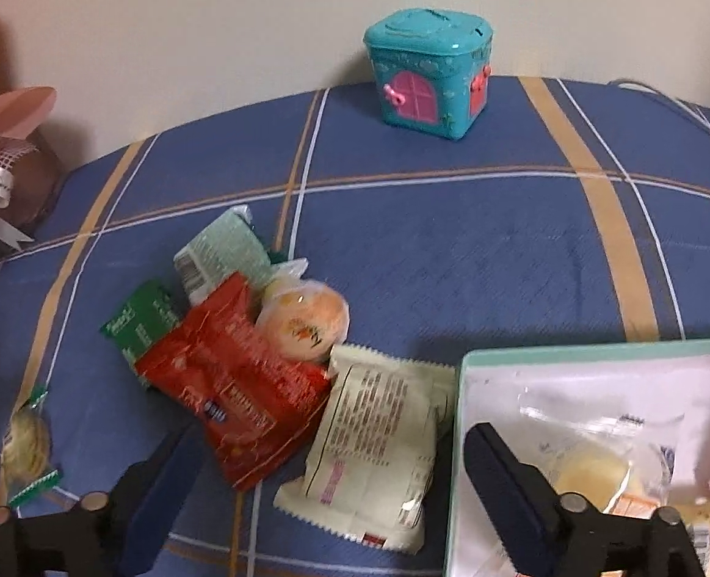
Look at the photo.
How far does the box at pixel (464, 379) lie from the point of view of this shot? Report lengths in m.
around 0.140 m

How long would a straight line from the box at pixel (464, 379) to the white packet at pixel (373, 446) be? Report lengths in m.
around 0.046 m

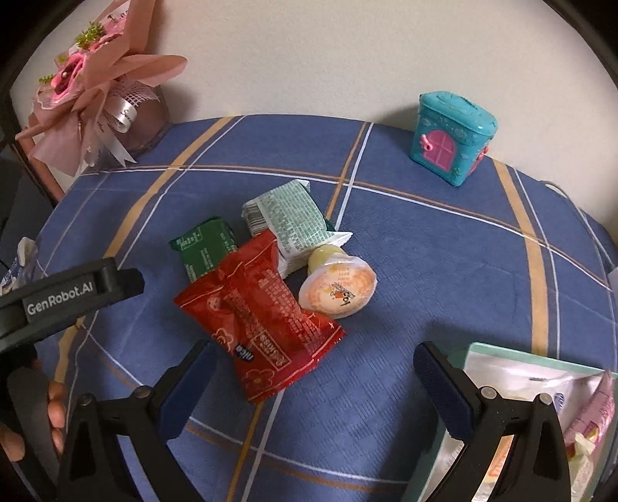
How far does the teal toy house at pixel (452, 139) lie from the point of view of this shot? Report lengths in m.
around 0.174 m

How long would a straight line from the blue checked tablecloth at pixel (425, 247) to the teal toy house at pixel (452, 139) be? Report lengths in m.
around 0.118 m

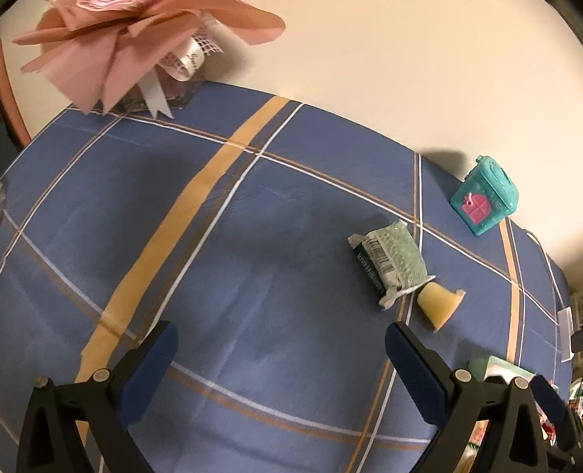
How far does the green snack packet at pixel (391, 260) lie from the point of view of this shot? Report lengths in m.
around 0.198 m

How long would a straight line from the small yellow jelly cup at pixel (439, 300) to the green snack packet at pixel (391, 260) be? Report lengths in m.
around 0.061 m

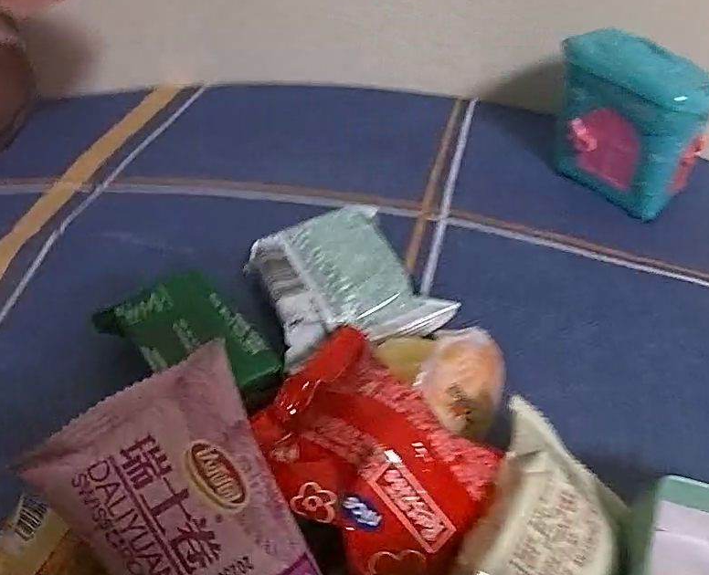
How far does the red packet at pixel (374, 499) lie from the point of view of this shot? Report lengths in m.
around 0.133 m

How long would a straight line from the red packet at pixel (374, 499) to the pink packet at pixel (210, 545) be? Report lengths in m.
around 0.043 m

